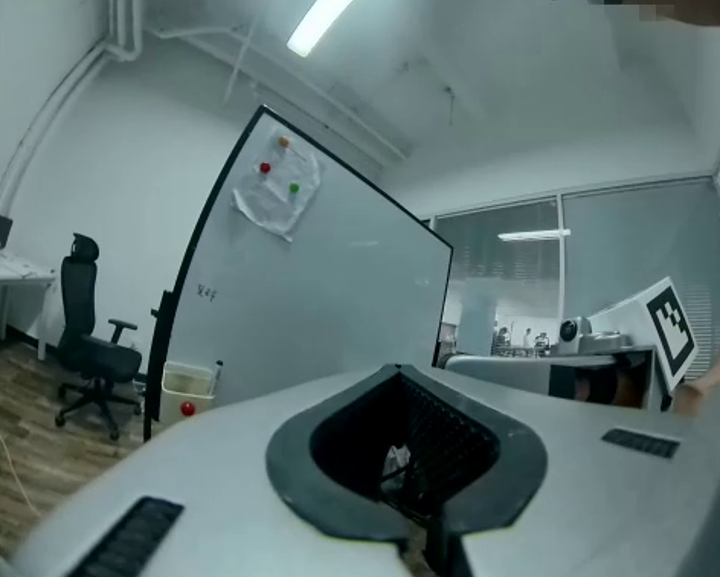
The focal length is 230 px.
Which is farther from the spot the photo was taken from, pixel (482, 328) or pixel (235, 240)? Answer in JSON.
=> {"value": "pixel (482, 328)"}
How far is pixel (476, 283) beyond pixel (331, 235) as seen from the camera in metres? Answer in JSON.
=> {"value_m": 1.05}
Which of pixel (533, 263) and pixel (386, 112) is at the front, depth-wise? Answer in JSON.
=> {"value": "pixel (533, 263)"}
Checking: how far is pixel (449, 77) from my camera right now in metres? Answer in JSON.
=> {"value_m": 1.56}
